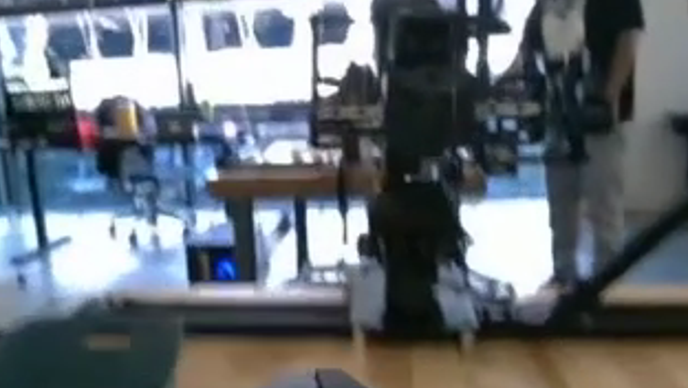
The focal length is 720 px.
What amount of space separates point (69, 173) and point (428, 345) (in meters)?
4.456

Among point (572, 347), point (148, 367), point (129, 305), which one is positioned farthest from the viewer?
point (129, 305)

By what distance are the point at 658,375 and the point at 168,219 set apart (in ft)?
14.206

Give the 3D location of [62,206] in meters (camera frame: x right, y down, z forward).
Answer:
(-1.945, 0.077, 4.756)

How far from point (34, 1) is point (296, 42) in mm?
1745

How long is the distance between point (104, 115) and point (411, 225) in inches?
164.05

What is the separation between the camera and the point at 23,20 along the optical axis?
447.4cm

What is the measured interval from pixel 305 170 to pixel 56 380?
5.060ft

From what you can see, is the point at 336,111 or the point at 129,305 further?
the point at 129,305

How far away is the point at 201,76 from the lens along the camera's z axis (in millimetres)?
4493

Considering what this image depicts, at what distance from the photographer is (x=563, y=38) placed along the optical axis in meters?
2.760

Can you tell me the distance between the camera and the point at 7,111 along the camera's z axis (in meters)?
4.541

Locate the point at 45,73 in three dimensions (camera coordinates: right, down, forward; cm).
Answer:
(-193.5, -78.2, 451.4)

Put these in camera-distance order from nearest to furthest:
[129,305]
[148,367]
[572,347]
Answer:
[148,367] < [572,347] < [129,305]

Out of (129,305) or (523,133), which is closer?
(523,133)

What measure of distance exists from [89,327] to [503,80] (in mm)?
402

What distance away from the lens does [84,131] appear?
4.541 metres

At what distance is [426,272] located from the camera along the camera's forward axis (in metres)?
0.748

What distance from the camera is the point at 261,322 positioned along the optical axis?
2.483 feet

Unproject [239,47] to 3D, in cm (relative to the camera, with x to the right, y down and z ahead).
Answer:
(-65.4, -88.6, 444.8)

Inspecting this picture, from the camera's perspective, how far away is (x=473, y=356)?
0.693 m

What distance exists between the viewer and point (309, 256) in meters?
3.364
